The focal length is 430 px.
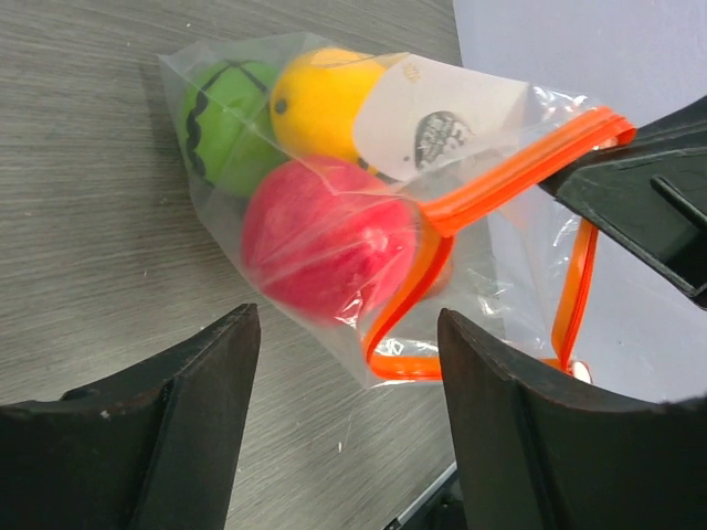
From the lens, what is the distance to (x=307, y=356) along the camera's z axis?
0.352 metres

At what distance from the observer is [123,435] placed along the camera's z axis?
62 mm

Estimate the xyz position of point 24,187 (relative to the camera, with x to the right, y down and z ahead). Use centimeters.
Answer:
(-17.1, -4.1, 22.3)

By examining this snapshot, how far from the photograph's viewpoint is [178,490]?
0.267ft

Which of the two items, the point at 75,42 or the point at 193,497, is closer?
the point at 193,497

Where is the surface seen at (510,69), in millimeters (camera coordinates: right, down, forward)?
(229, -288, 626)

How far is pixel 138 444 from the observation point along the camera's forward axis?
66mm

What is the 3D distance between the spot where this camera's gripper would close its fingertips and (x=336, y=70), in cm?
12.0

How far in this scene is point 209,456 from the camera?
0.099 metres

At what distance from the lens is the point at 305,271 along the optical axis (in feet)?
0.579

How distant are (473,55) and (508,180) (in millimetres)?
628

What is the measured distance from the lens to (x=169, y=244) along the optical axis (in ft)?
0.906

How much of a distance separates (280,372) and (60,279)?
16.0cm

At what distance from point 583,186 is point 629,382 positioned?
581mm

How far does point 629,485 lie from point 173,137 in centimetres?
30.0

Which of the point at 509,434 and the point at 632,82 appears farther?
the point at 632,82

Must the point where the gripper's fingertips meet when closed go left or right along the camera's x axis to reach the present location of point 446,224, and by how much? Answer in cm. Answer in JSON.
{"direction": "right", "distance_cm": 2.8}

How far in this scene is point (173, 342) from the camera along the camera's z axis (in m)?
0.273

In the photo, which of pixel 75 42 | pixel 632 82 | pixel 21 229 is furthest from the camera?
pixel 632 82

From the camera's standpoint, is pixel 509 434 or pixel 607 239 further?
pixel 607 239

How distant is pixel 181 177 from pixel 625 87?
0.550 m

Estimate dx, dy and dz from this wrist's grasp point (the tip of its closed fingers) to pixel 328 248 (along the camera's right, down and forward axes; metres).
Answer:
(-0.008, -0.024, 0.020)

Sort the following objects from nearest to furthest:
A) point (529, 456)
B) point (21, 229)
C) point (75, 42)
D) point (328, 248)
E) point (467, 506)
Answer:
point (529, 456)
point (467, 506)
point (328, 248)
point (21, 229)
point (75, 42)

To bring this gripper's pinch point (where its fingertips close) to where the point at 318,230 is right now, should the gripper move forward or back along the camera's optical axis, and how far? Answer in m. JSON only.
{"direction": "forward", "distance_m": 0.023}

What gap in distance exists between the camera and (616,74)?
0.545 m

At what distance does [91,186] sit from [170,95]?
0.081 metres

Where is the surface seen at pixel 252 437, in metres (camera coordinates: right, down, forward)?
(-0.072, 0.122, 0.307)
